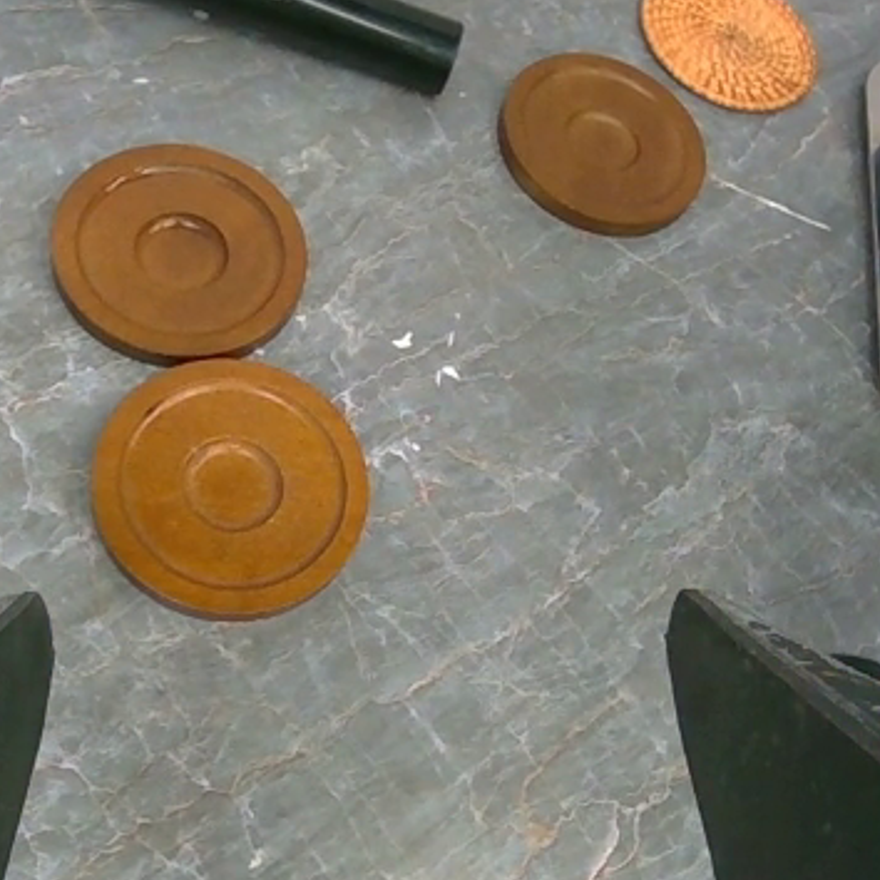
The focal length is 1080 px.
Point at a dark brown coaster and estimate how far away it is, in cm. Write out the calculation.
Position in the image: (600, 132)
Edges: (506, 97), (697, 193)
Size in the image = √((697 - 506)² + (193 - 97)²) = 214 px
Actual size ≈ 10.8 cm
Depth = focal length · actual size / size in the image = 1080 · 10.8 / 214 = 54.5 cm
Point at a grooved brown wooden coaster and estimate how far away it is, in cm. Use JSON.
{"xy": [724, 33], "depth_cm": 60.7}
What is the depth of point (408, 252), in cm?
50.1
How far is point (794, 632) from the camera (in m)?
0.465
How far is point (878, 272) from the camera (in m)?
0.556
